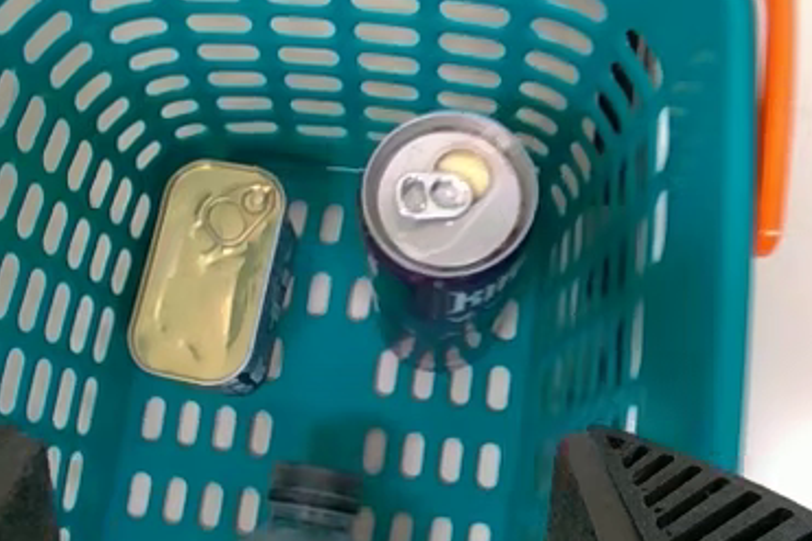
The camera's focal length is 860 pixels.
What width must the gripper clear to close on the gold-topped rectangular tin? Use cm.

5.8 cm

Estimate the physical length of the gold-topped rectangular tin from the picture. Use cm.

10.2 cm

depth of the gold-topped rectangular tin
Use cm.

38.0 cm

Check which of the black cap and the round dark-blue drink can is farther from the camera.

the black cap

